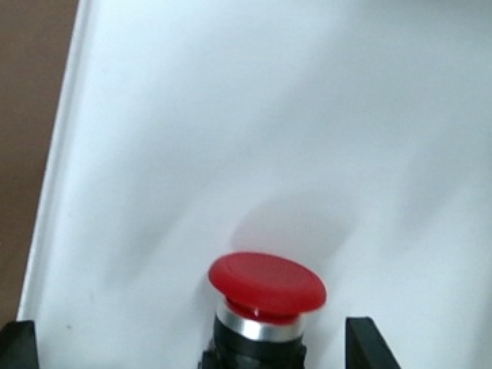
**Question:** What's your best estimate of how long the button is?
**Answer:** About 54mm.

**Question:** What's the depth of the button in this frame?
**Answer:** About 230mm.

